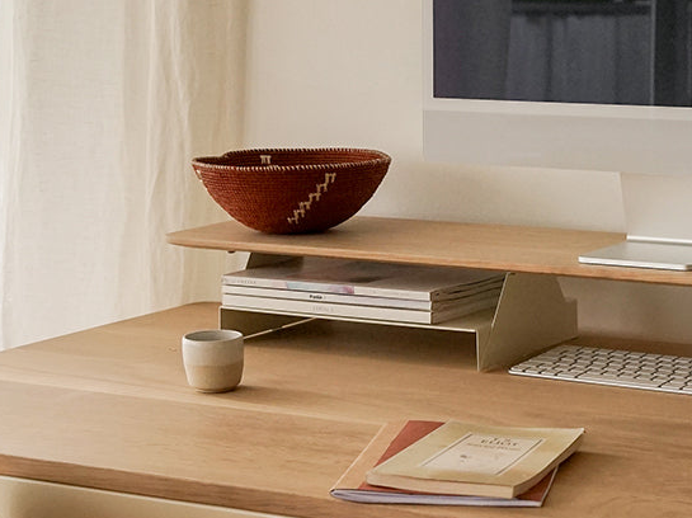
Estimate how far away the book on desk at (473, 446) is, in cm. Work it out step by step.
Opposite edges: (331, 493), (583, 432)
Real size ~ 22.7 cm
Apparent size = sqrt((583 - 331)**2 + (493 - 432)**2) = 259 px
Focal length ~ 1660 px
Depth = focal length * real size / apparent size = 1660 * 22.7 / 259 = 145.5 cm
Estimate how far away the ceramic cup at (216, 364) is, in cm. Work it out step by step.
Opposite edges: (212, 329), (212, 393)
Real size ~ 6.7 cm
Apparent size = 393 - 329 = 64 px
Depth = focal length * real size / apparent size = 1660 * 6.7 / 64 = 173.8 cm
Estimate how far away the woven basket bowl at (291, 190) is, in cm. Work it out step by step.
Opposite edges: (191, 163), (392, 160)
Real size ~ 24.0 cm
Apparent size = sqrt((392 - 191)**2 + (163 - 160)**2) = 201 px
Depth = focal length * real size / apparent size = 1660 * 24.0 / 201 = 198.2 cm
